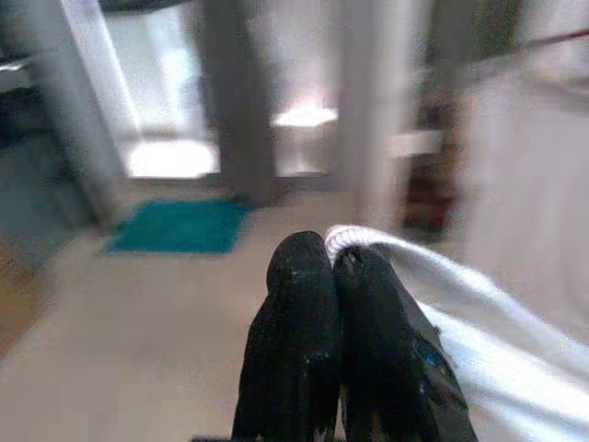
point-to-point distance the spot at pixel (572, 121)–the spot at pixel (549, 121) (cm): 2.5
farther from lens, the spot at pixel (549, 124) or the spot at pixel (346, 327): spot at pixel (549, 124)
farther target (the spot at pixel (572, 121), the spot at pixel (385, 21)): spot at pixel (385, 21)
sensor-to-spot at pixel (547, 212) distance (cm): 53.4
